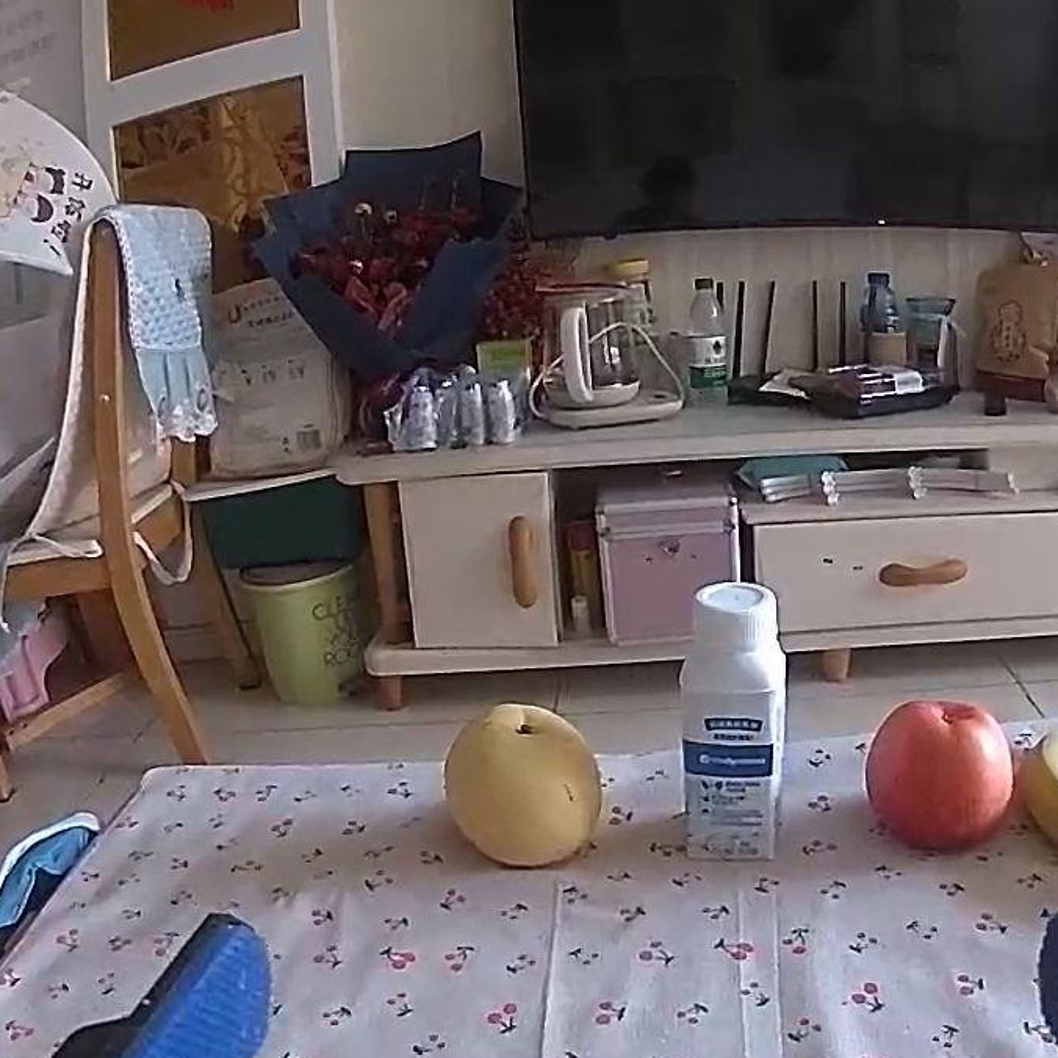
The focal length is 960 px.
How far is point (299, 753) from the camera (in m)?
1.50
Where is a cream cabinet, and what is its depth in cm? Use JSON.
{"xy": [822, 521], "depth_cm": 147.1}
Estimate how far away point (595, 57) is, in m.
1.41
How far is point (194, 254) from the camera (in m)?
1.35
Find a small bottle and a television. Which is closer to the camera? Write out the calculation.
Small bottle: at (734, 726), depth: about 44.9 cm
Television: at (841, 50), depth: about 140.4 cm
Comparison: 44.9 < 140.4
Answer: small bottle
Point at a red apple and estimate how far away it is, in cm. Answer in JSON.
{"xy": [938, 773], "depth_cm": 45.2}
